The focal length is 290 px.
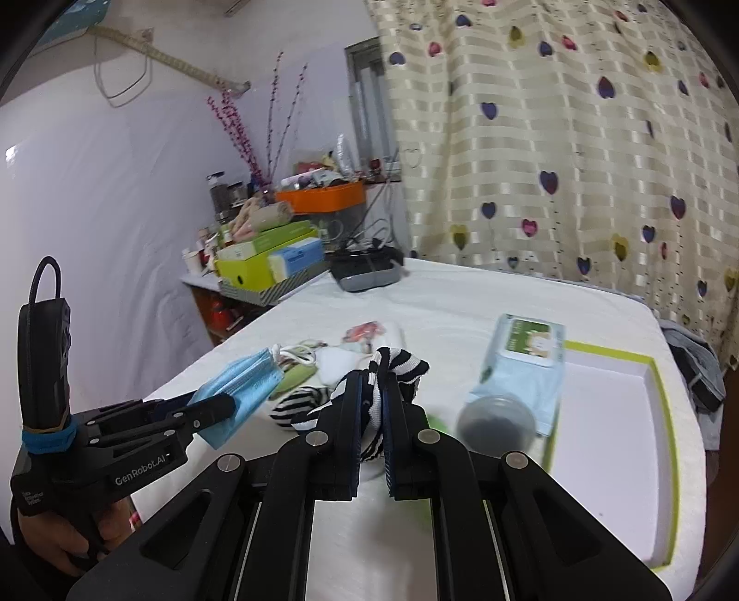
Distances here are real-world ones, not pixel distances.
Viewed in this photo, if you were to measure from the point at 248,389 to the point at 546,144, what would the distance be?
0.788 m

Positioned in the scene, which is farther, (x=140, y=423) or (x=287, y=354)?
(x=287, y=354)

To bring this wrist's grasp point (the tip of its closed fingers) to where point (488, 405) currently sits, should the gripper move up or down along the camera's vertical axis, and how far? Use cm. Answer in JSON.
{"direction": "down", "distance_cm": 4.5}

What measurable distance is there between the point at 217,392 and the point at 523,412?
0.791 feet

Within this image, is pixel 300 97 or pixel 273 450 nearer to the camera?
pixel 273 450

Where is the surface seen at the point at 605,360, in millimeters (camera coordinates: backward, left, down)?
(-270, -311, 66)

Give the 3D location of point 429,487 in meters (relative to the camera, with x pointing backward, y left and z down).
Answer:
(-0.061, -0.016, 0.045)

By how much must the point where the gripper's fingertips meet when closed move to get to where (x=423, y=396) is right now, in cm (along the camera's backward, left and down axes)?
(-18.8, -6.4, 6.4)

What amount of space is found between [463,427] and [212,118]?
53.86 inches

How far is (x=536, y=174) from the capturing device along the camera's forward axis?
588mm

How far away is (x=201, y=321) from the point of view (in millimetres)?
1140

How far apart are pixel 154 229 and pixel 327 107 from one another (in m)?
0.819

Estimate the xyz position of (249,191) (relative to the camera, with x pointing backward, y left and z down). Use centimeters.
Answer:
(-118.6, 56.3, -56.1)

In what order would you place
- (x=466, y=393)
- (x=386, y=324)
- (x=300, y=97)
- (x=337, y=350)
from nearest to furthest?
(x=466, y=393), (x=337, y=350), (x=386, y=324), (x=300, y=97)

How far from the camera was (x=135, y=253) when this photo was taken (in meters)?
0.829

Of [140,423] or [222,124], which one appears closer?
[140,423]

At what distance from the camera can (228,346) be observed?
18.30 inches

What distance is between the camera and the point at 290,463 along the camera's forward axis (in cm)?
6.1

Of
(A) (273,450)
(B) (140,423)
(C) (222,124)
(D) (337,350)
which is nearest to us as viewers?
(B) (140,423)

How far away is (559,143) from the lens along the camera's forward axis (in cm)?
47.9

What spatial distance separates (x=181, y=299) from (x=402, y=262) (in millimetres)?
993

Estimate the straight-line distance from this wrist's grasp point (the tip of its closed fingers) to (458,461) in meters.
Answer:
0.070

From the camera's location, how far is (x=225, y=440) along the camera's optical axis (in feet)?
0.580

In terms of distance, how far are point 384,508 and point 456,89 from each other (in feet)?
2.767

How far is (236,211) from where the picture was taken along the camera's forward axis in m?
1.071

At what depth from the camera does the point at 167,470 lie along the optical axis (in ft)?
0.319

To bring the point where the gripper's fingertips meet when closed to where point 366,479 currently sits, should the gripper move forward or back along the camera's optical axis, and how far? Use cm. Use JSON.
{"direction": "forward", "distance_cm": 10.2}
